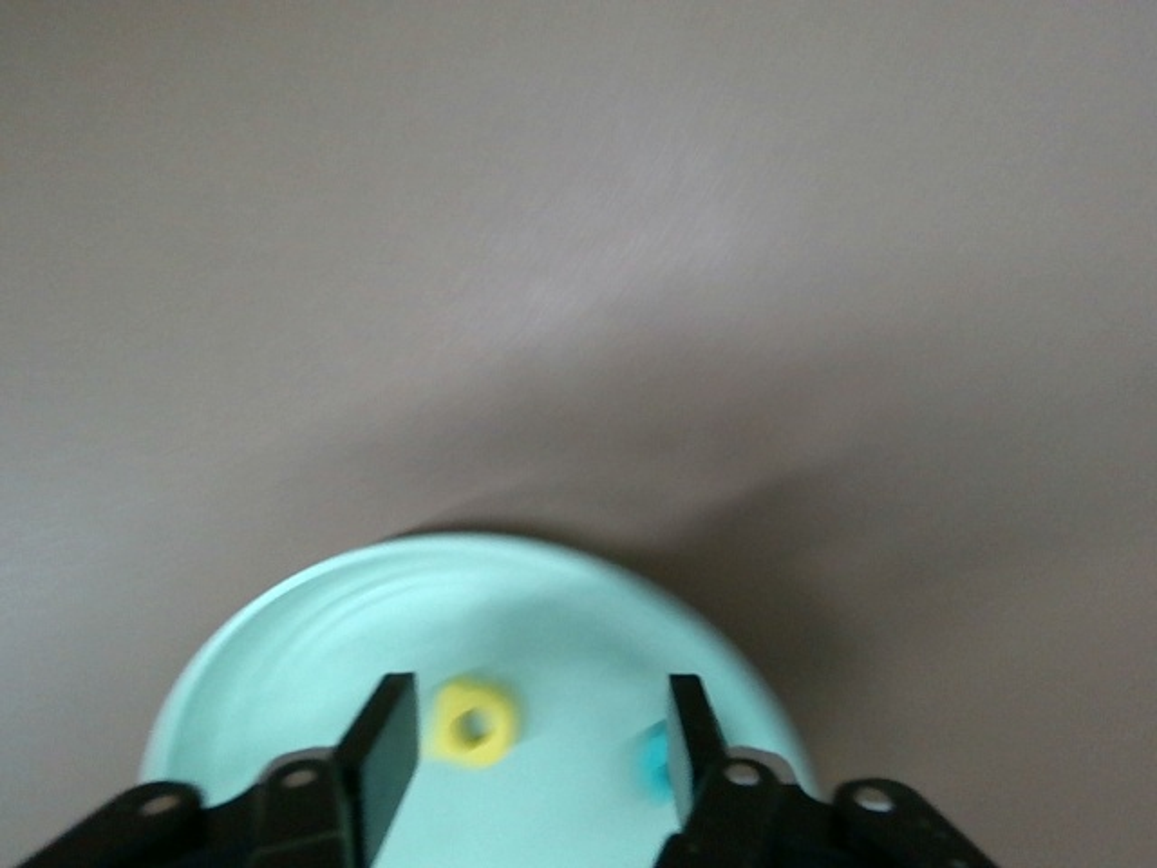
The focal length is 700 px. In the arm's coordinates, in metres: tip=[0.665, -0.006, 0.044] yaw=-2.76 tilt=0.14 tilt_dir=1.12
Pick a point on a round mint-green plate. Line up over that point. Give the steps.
Round mint-green plate: pixel (536, 619)
Where the gripper would land: (565, 622)
Offset right in the image ≈ -0.009 m
Offset up in the image ≈ 0.001 m
Image right, in the arm's axes = (cos(yaw), sin(yaw)) = (cos(-2.76), sin(-2.76)) = (-0.928, -0.372)
Image up, in the arm's axes = (-sin(yaw), cos(yaw)) = (0.372, -0.928)
Move = offset right × image right + offset up × image up = -0.009 × (-0.928, -0.372) + 0.001 × (0.372, -0.928) = (0.009, 0.002) m
Target = tip + move = (0.665, -0.006) + (0.009, 0.002) = (0.674, -0.004) m
Distance to move = √(0.009² + 0.002²) = 0.009 m
Lined up already (within 0.02 m)? 0.009 < 0.02, so yes
